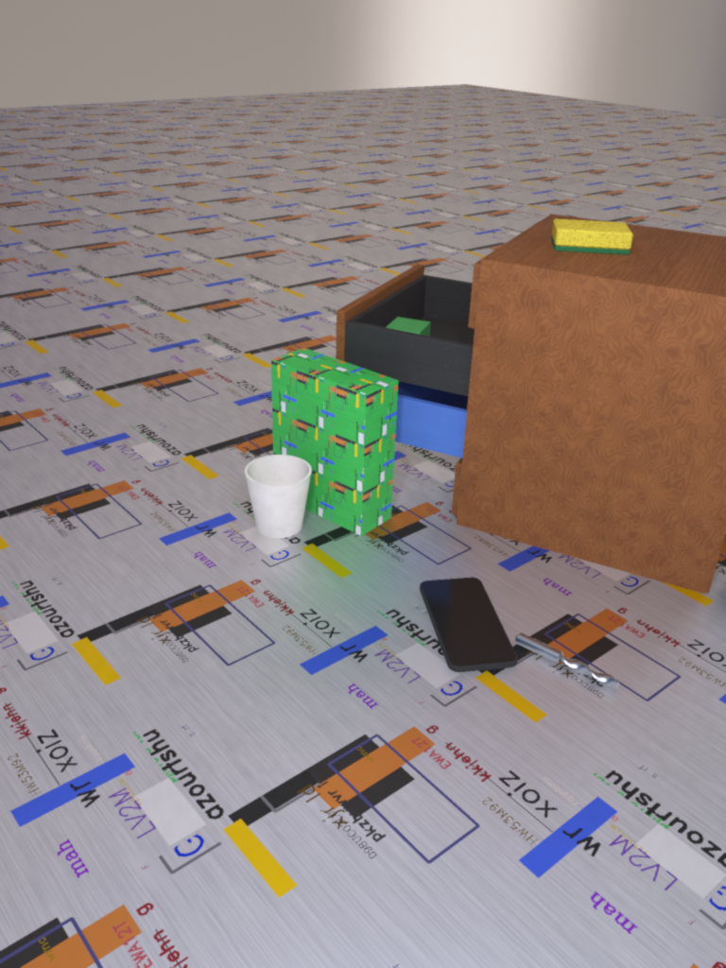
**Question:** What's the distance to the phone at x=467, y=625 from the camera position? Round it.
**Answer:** Approximately 97 centimetres

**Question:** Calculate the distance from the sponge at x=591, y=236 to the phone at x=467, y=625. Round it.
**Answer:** Approximately 47 centimetres

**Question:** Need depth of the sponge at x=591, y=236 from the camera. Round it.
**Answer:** Approximately 103 centimetres

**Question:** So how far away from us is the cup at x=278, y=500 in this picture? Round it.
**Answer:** Approximately 109 centimetres

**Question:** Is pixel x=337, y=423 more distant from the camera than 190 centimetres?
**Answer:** No

